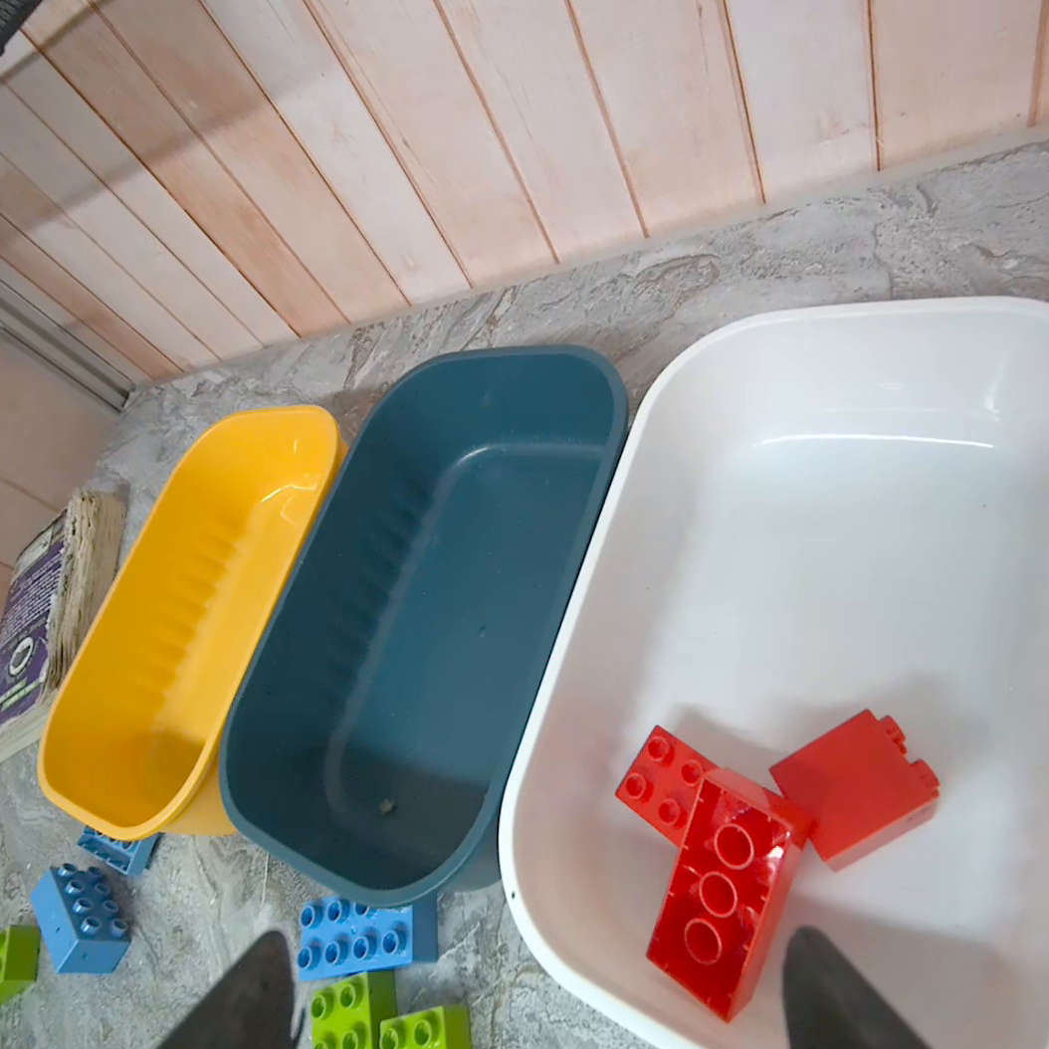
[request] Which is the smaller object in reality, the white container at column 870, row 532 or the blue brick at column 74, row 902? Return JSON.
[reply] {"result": "blue brick"}
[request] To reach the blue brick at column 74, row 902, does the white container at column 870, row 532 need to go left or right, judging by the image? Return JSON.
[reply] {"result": "left"}
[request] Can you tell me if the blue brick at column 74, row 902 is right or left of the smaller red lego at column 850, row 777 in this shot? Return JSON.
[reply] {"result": "left"}
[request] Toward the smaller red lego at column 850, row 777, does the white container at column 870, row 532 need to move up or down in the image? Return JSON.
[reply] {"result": "down"}
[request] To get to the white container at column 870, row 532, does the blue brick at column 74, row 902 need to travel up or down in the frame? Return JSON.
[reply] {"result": "up"}
